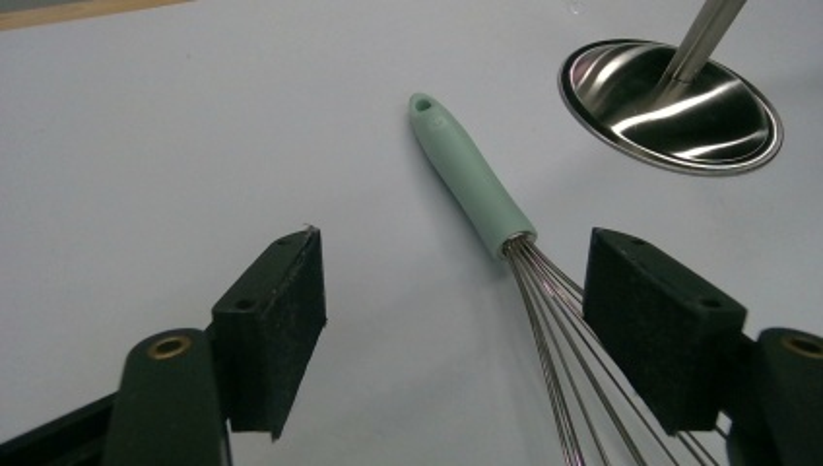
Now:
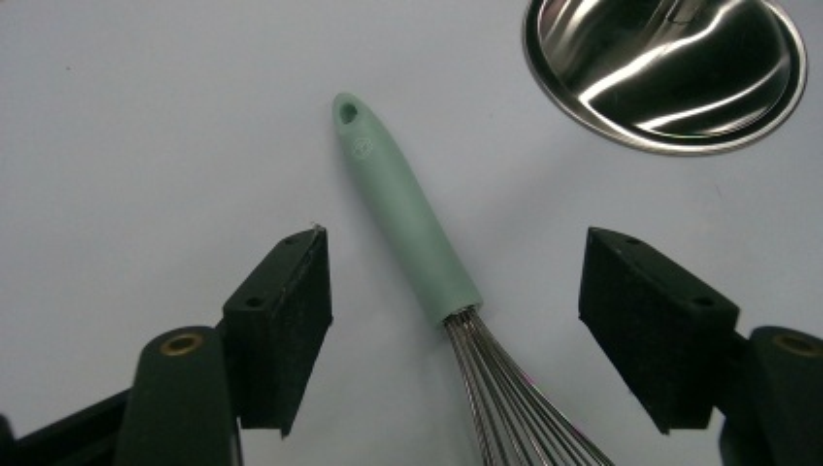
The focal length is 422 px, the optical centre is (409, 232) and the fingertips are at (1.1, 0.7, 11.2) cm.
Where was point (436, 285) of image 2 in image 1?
[496, 215]
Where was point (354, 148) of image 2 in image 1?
[430, 122]
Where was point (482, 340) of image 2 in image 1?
[541, 265]
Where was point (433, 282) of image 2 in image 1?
[493, 213]
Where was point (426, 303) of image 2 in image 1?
[484, 235]
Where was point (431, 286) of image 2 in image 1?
[491, 216]
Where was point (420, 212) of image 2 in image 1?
[480, 165]
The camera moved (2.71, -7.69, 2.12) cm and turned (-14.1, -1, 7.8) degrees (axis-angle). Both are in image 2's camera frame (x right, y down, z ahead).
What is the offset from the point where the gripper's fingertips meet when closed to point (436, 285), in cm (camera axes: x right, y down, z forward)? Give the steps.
Same point in image 1: (496, 215)
Lens distortion: small
With the camera's turn undone = (496, 215) rotated by (14.1, 1, -7.8) degrees = (497, 95)
Shift in y = 95 - 285 = -190 px
Pixels from centre = 95 - 232 = -137 px
Depth = (focal length * move down - pixels from centre * move ahead) / shift = (422 * (-7.69) - (-137) * 2.12) / (-190) = (-3245.18 - (-290.44)) / (-190) = -2954.74 / (-190) = 15.6 cm
Right of the camera = (x - centre x) * depth / focal length = (436 - 409) * 15.6 / 422 = 1.0 cm
Down from the camera = (y - centre y) * depth / focal length = (285 - 232) * 15.6 / 422 = 2.0 cm
From the fingertips = (right, down, depth) - fingertips = (1.0, 2.0, 15.6) - (1.1, 0.7, 11.2) = (-0.1, 1.3, 4.4) cm
Between the fingers? no
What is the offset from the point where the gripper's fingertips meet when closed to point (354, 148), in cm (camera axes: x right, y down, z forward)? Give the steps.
Same point in image 1: (430, 122)
Lens distortion: small
With the camera's turn undone = (430, 122) rotated by (14.1, 1, -7.8) degrees = (416, -2)
Shift in y = -2 - 148 = -150 px
Pixels from centre = -2 - 232 = -234 px
Depth = (focal length * move down - pixels from centre * move ahead) / shift = (422 * (-7.69) - (-234) * 2.12) / (-150) = (-3245.18 - (-496.08)) / (-150) = -2749.1 / (-150) = 18.3 cm
Right of the camera = (x - centre x) * depth / focal length = (354 - 409) * 18.3 / 422 = -2.4 cm
Down from the camera = (y - centre y) * depth / focal length = (148 - 232) * 18.3 / 422 = -3.6 cm
From the fingertips = (right, down, depth) - fingertips = (-2.4, -3.6, 18.3) - (1.1, 0.7, 11.2) = (-3.5, -4.3, 7.1) cm
Between the fingers? no
